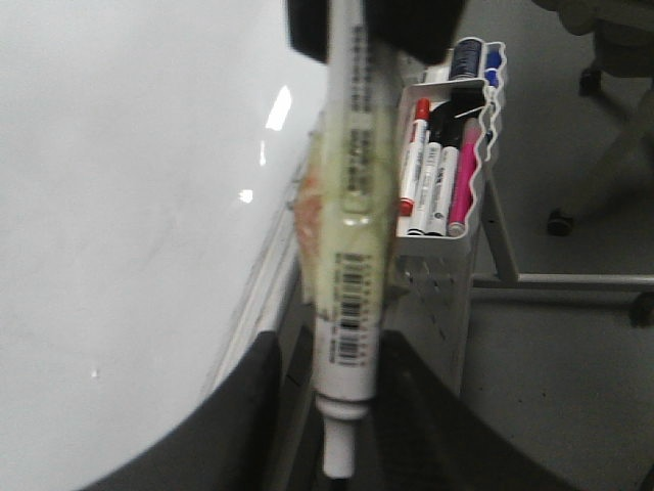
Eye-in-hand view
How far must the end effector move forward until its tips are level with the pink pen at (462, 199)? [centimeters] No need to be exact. 30 cm more.
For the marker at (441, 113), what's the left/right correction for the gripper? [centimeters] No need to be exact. My estimate is 12 cm to the right.
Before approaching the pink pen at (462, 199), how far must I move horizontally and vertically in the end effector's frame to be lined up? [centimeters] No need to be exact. Go 12 cm to the right and 5 cm down.
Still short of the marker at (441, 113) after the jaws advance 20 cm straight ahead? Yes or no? Yes.
